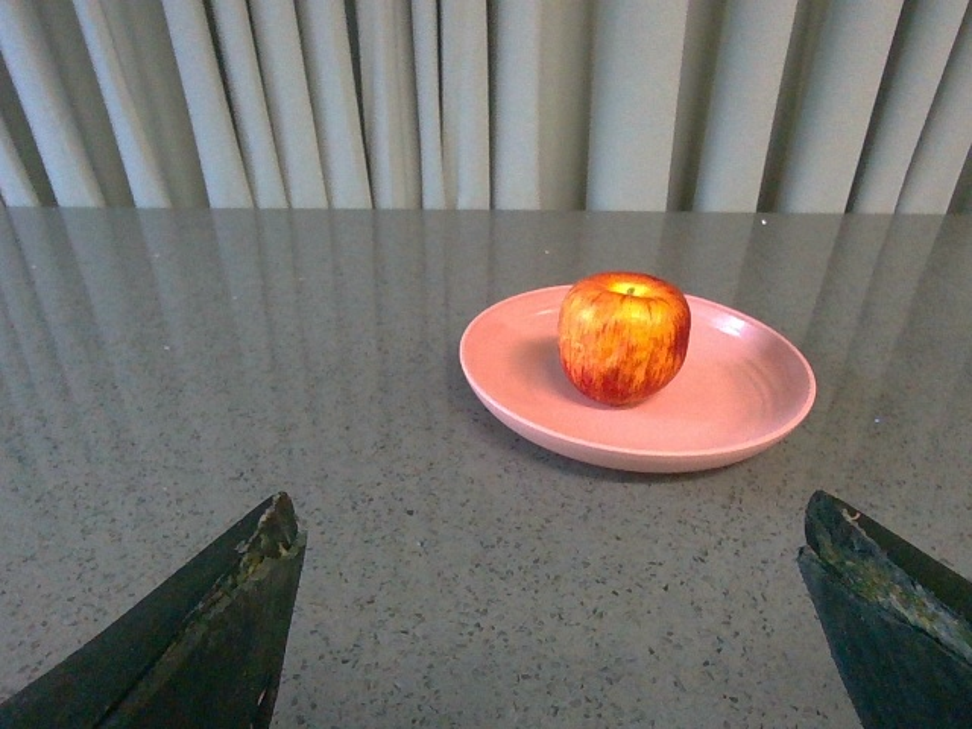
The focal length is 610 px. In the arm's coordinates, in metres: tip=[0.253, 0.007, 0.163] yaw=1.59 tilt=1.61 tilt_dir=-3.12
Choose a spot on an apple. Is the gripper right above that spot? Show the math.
Apple: pixel (623, 339)
Spot straight below the gripper: below the image
Gap right in the image: about 0.060 m
Gap up in the image: about 0.189 m
Image right, in the arm's axes = (cos(yaw), sin(yaw)) = (cos(1.59), sin(1.59)) = (-0.019, 1.000)
Image up, in the arm's axes = (-sin(yaw), cos(yaw)) = (-1.000, -0.019)
Move = gap right * image right + gap up * image up = 0.060 * (-0.019, 1.000) + 0.189 * (-1.000, -0.019) = (-0.190, 0.056) m
New position = tip + move = (0.253, 0.007) + (-0.190, 0.056) = (0.063, 0.063) m
Distance to move = sqrt((-0.190)^2 + 0.056^2) = 0.198 m
Lined up (within 0.02 m)? 0.198 >= 0.02, so no
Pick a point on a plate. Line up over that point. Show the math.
Plate: pixel (729, 412)
Spot straight below the gripper: below the image
Gap right in the image: about 0.125 m
Gap up in the image: about 0.199 m
Image right, in the arm's axes = (cos(yaw), sin(yaw)) = (cos(1.59), sin(1.59)) = (-0.019, 1.000)
Image up, in the arm's axes = (-sin(yaw), cos(yaw)) = (-1.000, -0.019)
Move = gap right * image right + gap up * image up = 0.125 * (-0.019, 1.000) + 0.199 * (-1.000, -0.019) = (-0.201, 0.121) m
New position = tip + move = (0.253, 0.007) + (-0.201, 0.121) = (0.052, 0.128) m
Distance to move = sqrt((-0.201)^2 + 0.121^2) = 0.235 m
Lined up before the move (within 0.02 m)? 0.235 >= 0.02, so no
